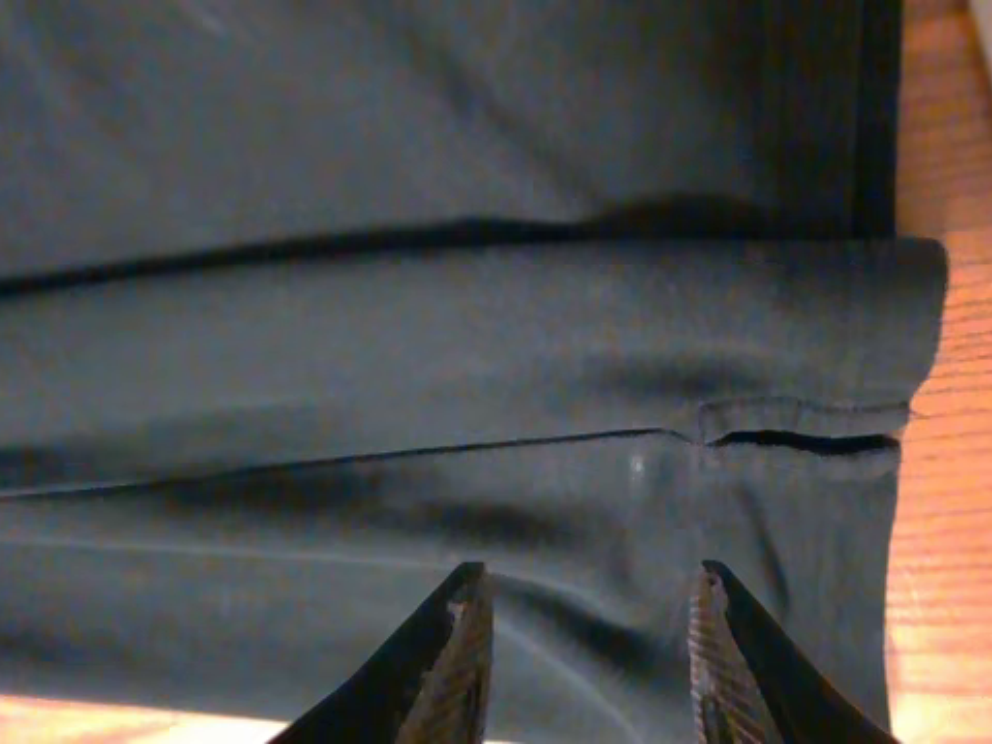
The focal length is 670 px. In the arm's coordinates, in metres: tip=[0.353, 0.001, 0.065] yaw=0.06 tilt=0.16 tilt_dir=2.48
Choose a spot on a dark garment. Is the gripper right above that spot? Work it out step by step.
Dark garment: at (565, 383)
Going straight down, the gripper lands at: (630, 421)
Error right in the image ≈ -0.015 m
Error up in the image ≈ 0.009 m
Image right, in the arm's axes = (cos(yaw), sin(yaw)) = (cos(0.06), sin(0.06)) = (0.998, 0.060)
Image up, in the arm's axes = (-sin(yaw), cos(yaw)) = (-0.060, 0.998)
Move = error right × image right + error up × image up = -0.015 × (0.998, 0.060) + 0.009 × (-0.060, 0.998) = (-0.016, 0.008) m
Target = tip + move = (0.353, 0.001) + (-0.016, 0.008) = (0.337, 0.009) m
Length of the move = √((-0.016)² + 0.008²) = 0.018 m
Lined up (within 0.02 m)? 0.018 < 0.02, so yes
